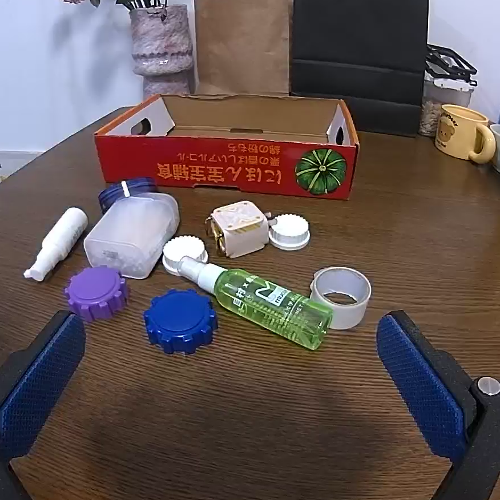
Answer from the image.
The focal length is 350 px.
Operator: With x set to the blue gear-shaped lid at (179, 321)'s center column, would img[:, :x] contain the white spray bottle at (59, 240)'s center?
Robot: yes
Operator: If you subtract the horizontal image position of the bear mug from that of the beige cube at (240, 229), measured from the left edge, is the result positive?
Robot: no
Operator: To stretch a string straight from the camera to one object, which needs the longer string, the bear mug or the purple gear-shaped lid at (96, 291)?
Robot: the bear mug
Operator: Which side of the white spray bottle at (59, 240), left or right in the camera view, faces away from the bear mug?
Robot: left
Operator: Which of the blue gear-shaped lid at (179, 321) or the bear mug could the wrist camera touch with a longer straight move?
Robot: the bear mug
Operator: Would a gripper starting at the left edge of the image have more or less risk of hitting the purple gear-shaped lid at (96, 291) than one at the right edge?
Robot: more
